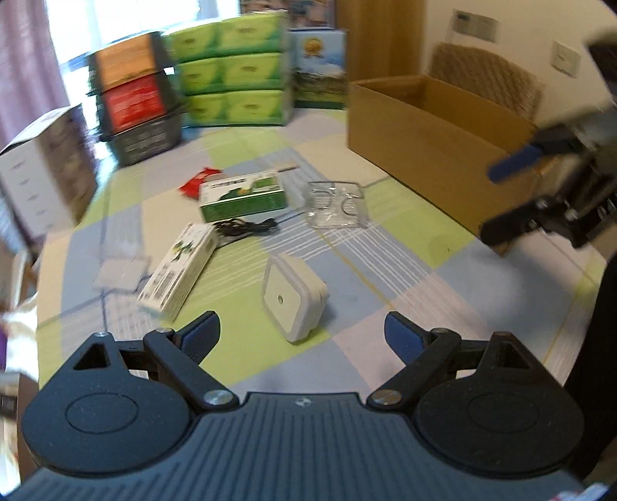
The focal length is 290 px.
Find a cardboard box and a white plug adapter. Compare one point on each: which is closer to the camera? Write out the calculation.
Cardboard box: at (436, 127), depth: about 31.8 cm
White plug adapter: at (295, 296), depth: about 23.1 cm
Comparison: 23.1 < 31.8
Answer: white plug adapter
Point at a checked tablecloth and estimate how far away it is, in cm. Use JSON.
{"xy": [405, 247], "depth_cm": 33.7}
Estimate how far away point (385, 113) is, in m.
0.39
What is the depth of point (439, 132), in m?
0.32
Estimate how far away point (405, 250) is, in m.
0.33
